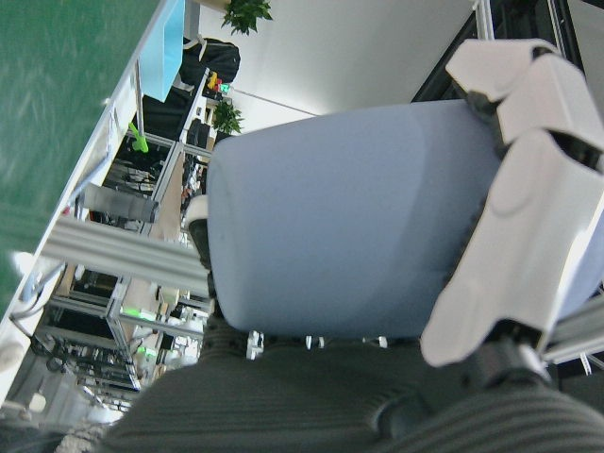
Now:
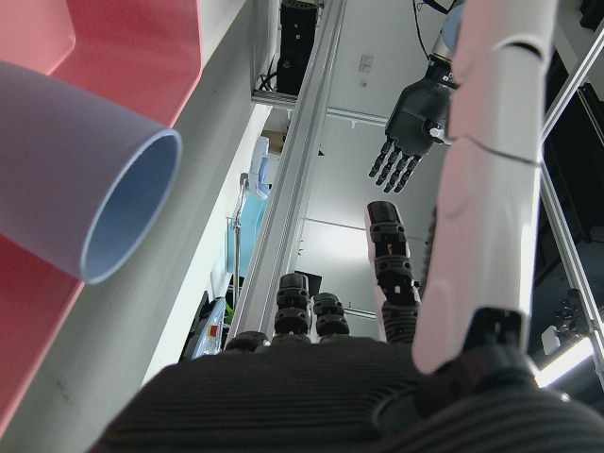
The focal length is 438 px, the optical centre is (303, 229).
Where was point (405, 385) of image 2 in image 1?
on the gripper
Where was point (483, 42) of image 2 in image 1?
moved
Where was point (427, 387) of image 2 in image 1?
on the gripper
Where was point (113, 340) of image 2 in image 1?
out of view
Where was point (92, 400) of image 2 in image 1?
out of view
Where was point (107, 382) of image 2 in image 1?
out of view
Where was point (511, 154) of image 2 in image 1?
moved
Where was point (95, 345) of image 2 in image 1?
out of view
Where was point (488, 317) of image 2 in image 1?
on the gripper
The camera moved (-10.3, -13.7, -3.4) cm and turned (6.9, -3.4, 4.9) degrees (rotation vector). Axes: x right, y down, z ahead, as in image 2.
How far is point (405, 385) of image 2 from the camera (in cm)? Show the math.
Match in image 1: it moves with the camera, so can't triangulate
Depth ~ 8.1 cm
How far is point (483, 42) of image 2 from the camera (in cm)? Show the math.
Match in image 1: it moved, so can't triangulate
Depth ~ 8.2 cm
